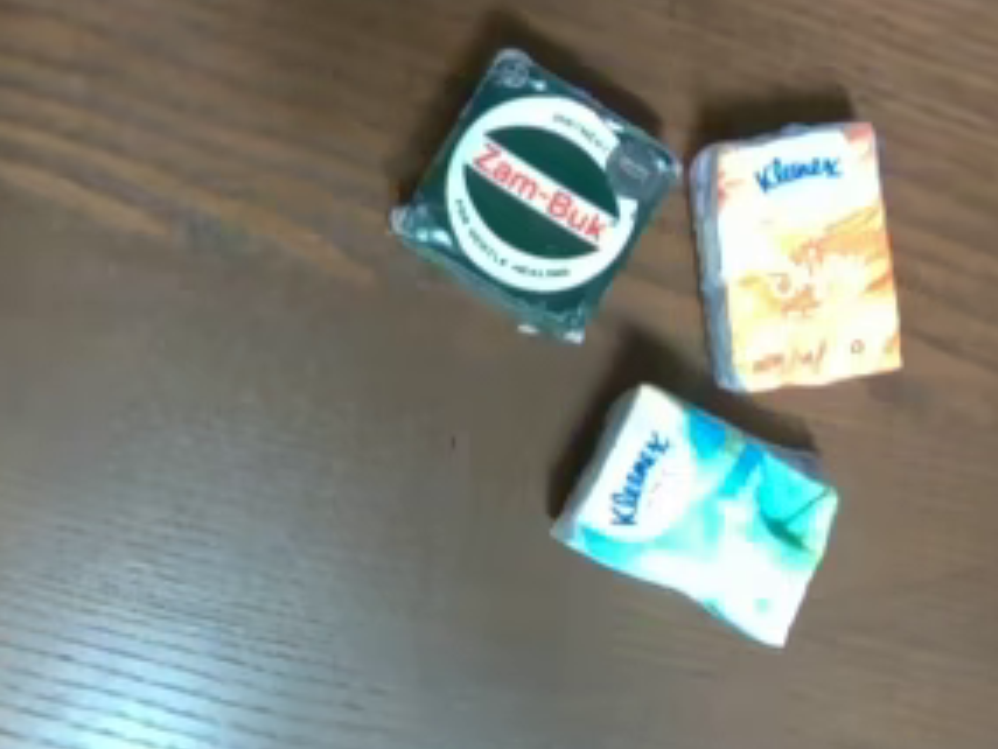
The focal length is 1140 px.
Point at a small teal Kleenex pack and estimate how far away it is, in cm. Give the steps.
Pixel: (698, 512)
Edge pixels: (597, 458), (815, 563)
Apparent size = √((815 − 597)² + (563 − 458)²) = 242 px
True size ≈ 7.2 cm
Depth = focal length × true size / apparent size = 1140 × 7.2 / 242 = 33.9 cm
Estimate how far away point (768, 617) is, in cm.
32.9
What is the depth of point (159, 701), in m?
0.34
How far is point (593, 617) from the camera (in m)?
0.35
